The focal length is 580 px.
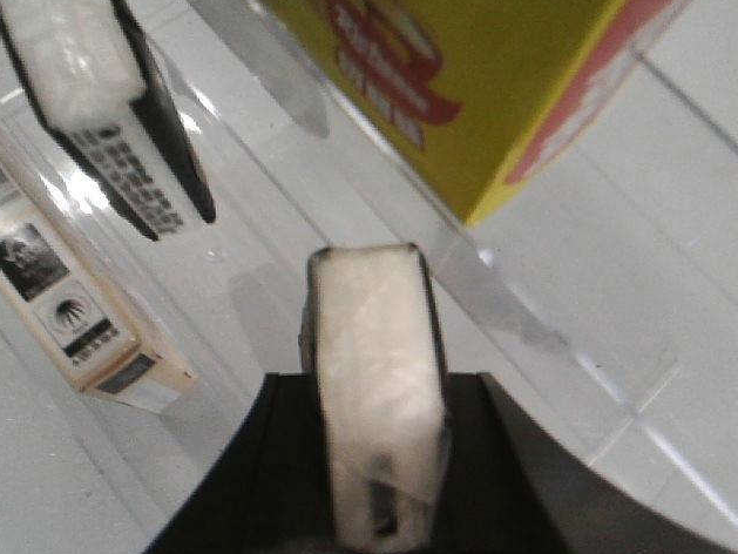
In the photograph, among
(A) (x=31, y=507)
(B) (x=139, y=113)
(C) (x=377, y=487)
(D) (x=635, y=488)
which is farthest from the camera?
(D) (x=635, y=488)

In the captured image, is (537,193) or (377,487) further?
(537,193)

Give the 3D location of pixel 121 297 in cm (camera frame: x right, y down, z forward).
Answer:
(-7.6, 0.6, 17.9)

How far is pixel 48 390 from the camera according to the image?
0.814 feet

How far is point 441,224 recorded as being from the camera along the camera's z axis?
0.513ft

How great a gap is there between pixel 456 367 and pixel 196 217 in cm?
13.9

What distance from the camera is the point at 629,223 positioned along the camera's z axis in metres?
0.300

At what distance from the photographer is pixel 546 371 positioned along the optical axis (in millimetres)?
273

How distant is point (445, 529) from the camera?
81mm

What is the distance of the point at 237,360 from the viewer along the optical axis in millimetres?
257

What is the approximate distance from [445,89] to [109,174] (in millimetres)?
92

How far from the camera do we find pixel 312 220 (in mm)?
280

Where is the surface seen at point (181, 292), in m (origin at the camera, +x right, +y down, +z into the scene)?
(-0.085, 0.007, 0.262)

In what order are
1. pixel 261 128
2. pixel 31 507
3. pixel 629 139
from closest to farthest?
pixel 31 507
pixel 261 128
pixel 629 139

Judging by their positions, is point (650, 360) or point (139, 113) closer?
point (139, 113)

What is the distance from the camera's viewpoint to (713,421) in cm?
27.4

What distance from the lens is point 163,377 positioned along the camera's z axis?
0.692 ft

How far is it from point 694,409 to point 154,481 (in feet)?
0.801

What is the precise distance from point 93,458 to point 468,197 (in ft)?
0.673

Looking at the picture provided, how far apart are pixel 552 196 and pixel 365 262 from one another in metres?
0.230

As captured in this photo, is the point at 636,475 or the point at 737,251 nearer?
the point at 636,475

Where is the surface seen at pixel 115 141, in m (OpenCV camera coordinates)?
(-0.059, -0.032, 0.135)

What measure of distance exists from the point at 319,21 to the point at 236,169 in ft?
0.569
